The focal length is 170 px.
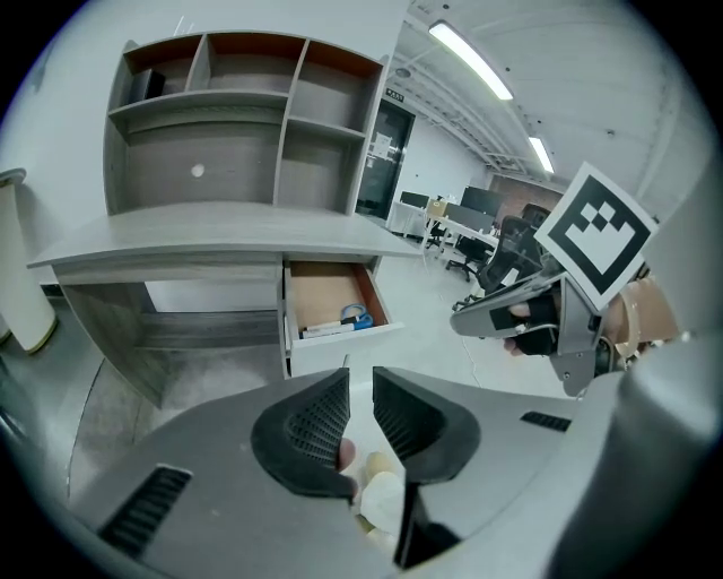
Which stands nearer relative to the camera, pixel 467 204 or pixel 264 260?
pixel 264 260

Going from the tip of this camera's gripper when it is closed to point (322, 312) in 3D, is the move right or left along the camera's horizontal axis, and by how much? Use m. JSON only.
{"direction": "left", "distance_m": 0.086}

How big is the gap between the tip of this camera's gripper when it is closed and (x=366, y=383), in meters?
0.806

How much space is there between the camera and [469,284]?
231.6 cm

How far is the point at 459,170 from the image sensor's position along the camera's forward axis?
3421 millimetres

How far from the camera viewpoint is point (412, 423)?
7.1 cm

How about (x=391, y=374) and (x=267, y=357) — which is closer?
(x=391, y=374)

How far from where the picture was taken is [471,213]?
1933 mm

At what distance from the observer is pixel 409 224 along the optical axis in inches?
147.91

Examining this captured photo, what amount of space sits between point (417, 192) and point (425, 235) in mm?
1519

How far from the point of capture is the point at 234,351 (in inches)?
29.01

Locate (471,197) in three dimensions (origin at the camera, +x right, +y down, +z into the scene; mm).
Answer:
(1564, -1261, 1982)

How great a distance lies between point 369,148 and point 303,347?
12.153ft

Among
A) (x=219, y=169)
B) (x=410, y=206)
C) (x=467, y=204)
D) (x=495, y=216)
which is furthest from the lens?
(x=410, y=206)

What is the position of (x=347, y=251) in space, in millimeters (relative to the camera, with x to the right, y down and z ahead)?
(-21, -61, 287)

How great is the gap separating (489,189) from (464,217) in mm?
3666

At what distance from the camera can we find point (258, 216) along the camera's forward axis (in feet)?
1.141

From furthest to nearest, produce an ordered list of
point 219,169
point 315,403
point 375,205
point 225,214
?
point 375,205 > point 219,169 > point 225,214 > point 315,403

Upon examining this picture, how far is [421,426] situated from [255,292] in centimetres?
66.1

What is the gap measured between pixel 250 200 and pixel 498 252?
1672 mm

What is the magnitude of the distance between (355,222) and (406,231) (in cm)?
368.3

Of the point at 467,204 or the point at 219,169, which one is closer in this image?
the point at 219,169

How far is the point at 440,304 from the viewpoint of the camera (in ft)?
5.280

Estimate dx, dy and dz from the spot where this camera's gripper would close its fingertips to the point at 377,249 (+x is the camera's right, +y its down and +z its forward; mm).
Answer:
(26, -124, 203)

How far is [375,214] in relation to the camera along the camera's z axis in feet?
11.621

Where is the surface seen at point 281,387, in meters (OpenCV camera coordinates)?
(-0.043, 0.055, 0.081)

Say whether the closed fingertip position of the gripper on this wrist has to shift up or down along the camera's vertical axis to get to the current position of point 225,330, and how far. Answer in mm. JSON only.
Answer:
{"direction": "down", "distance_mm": 106}
